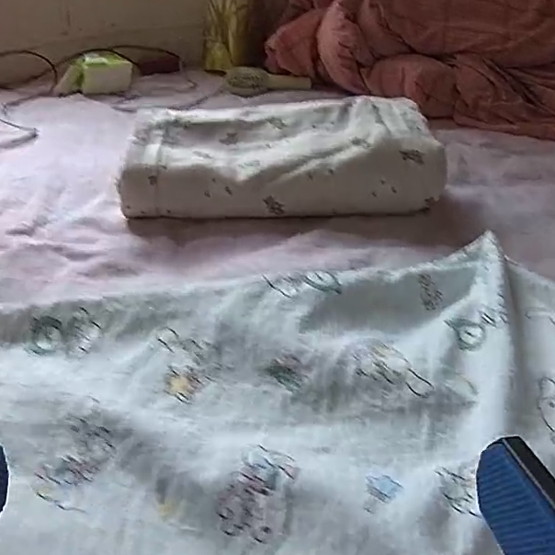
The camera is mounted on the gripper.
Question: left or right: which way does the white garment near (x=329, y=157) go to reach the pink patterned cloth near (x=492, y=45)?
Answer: right

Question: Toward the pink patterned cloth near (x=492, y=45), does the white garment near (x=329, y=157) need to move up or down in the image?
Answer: up

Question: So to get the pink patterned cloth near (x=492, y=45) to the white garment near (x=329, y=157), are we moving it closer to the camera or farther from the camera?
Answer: closer

